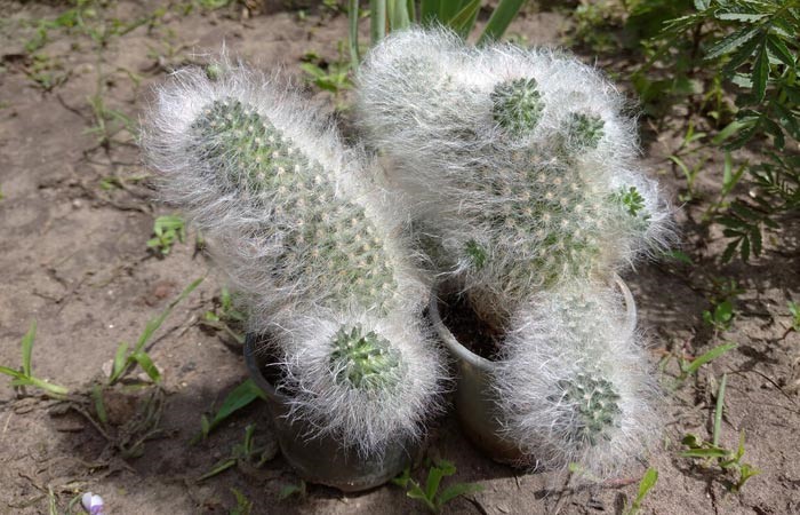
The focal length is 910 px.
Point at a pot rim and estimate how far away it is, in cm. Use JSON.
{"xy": [493, 364], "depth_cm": 32.6}
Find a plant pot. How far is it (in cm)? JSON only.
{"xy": [484, 391], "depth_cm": 34.0}
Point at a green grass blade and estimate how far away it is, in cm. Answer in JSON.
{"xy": [164, 316], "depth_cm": 42.8}
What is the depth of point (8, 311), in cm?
45.9
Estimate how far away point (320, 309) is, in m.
0.308
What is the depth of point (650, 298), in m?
0.444
